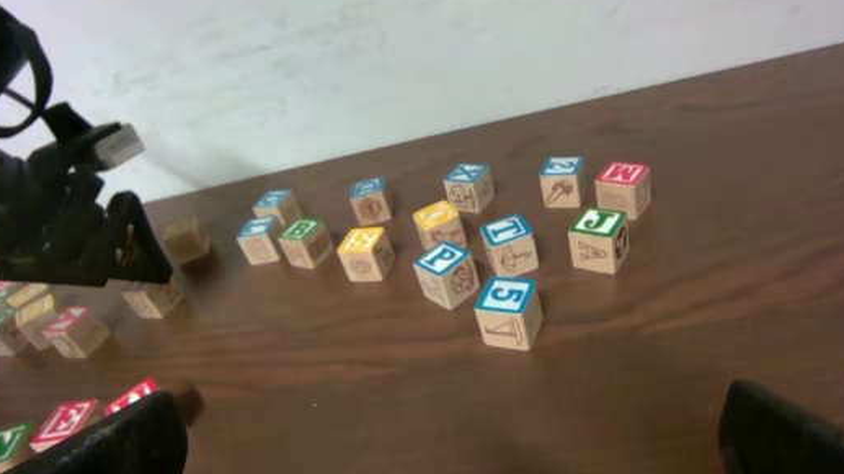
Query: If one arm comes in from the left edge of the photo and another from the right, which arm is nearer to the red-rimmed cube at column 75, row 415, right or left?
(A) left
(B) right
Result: A
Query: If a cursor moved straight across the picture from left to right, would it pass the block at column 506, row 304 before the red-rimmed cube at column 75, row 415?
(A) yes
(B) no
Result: B
